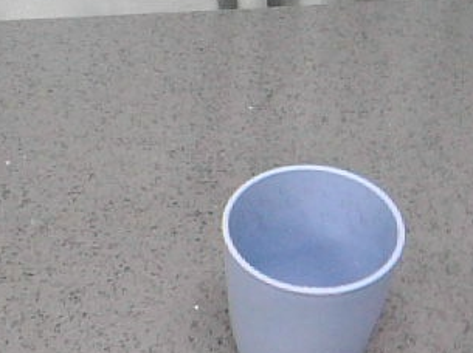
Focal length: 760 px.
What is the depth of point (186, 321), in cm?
41.9
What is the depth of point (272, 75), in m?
0.585
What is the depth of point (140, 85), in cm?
56.8
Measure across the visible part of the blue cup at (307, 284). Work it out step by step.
True span ≈ 6.8 cm
Edges: (227, 284), (388, 284)
Apparent span = 388 - 227 = 161 px
